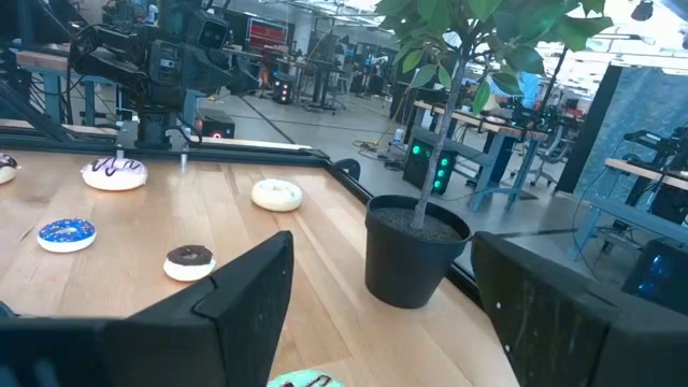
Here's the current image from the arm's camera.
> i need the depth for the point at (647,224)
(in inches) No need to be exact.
about 90 in
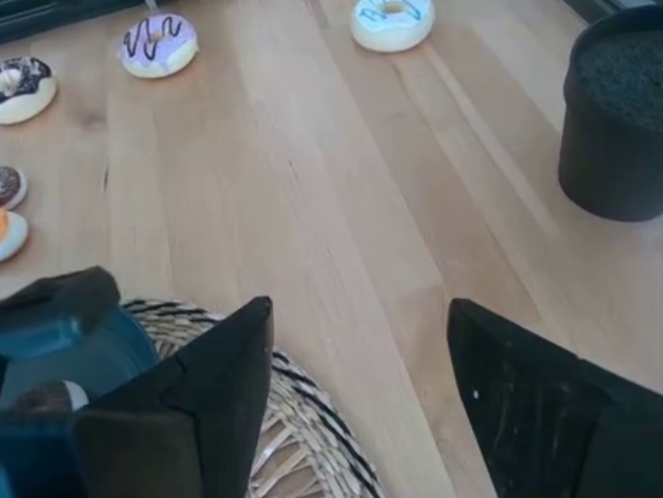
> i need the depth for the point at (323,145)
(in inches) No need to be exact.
about 16 in
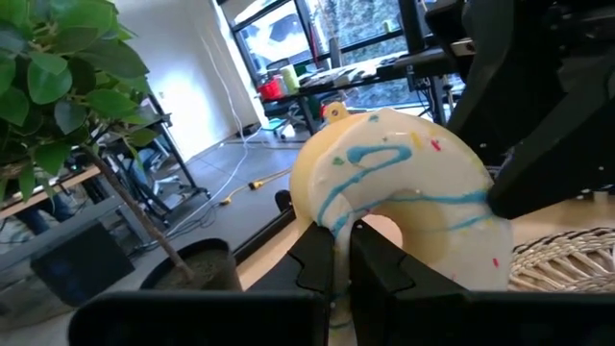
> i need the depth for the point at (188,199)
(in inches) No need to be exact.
about 138 in
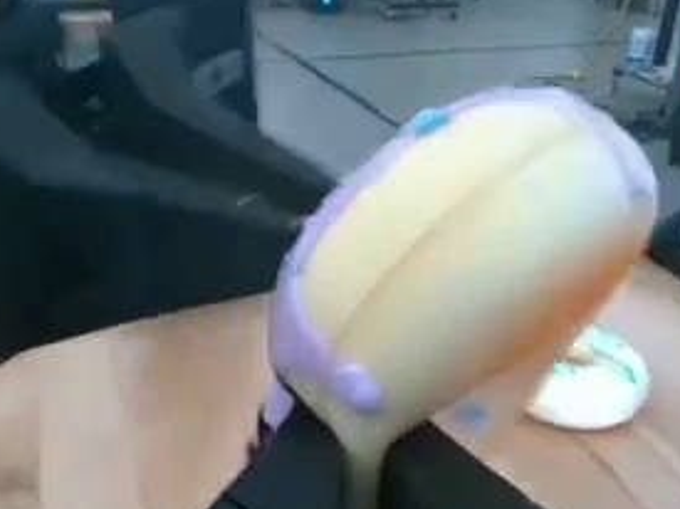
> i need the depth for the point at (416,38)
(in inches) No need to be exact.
about 207 in
